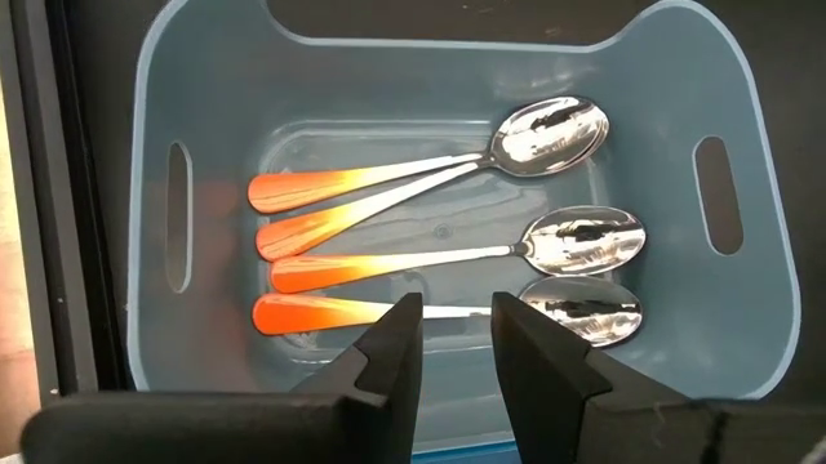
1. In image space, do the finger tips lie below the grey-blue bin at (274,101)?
Yes.
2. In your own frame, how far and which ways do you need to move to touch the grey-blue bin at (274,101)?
Left 0.071m, then up 0.049m, then forward 0.090m.
